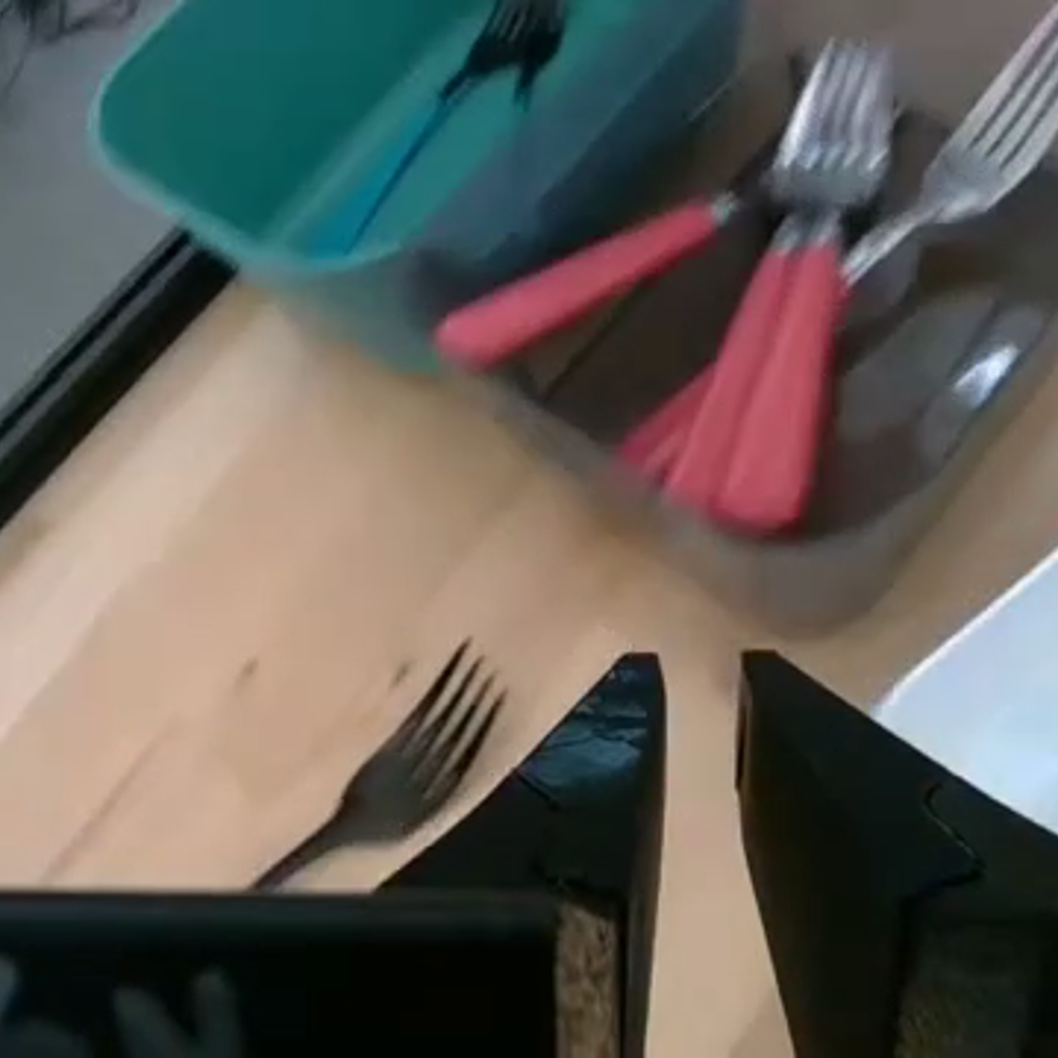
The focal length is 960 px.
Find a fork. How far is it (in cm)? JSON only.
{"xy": [407, 780], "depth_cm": 27.2}
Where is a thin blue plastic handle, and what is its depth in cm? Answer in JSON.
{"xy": [368, 195], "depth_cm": 36.6}
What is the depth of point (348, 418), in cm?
33.2
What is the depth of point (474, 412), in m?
0.32
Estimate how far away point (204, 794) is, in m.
0.28
